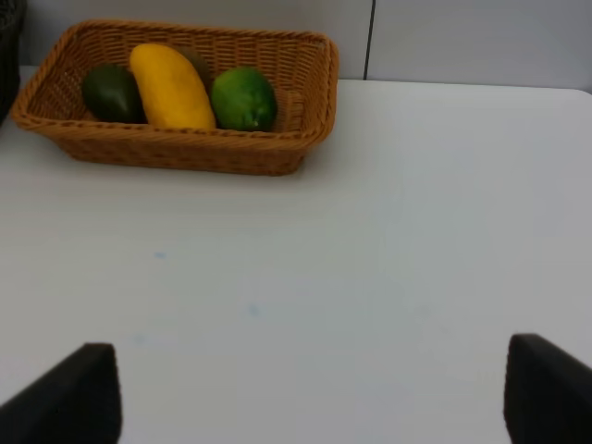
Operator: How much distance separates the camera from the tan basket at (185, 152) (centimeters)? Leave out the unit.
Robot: 51.2
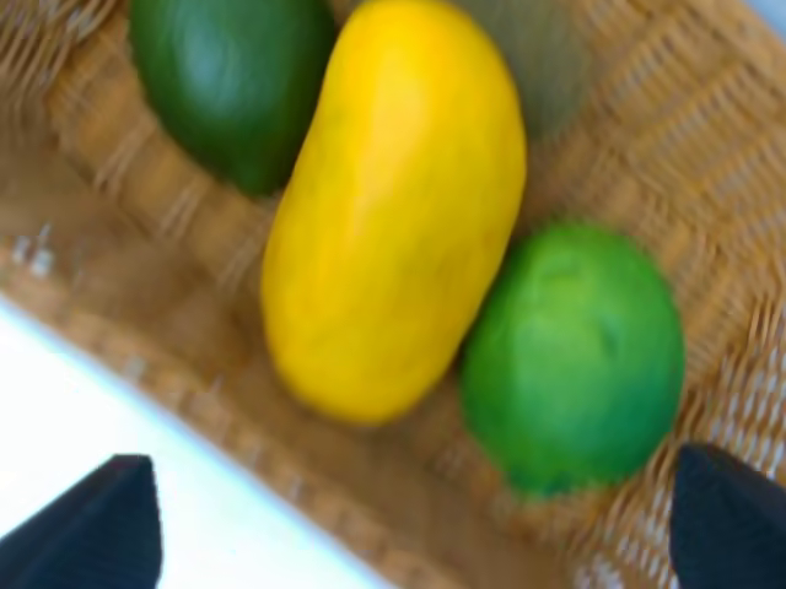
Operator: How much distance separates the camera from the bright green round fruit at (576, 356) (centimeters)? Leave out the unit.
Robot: 20.4
